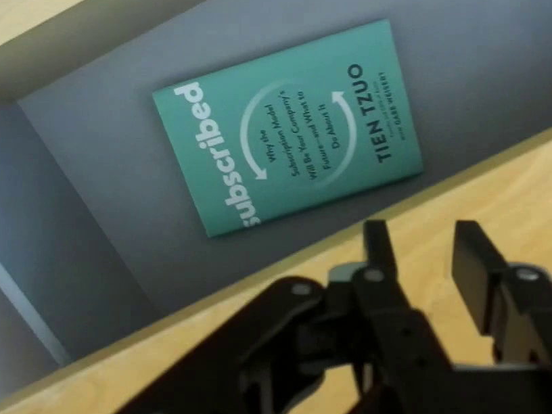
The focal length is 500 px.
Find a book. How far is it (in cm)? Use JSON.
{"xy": [288, 128], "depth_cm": 45.2}
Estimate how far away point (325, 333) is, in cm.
11.9
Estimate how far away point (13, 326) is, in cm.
39.0
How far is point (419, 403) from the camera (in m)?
0.08
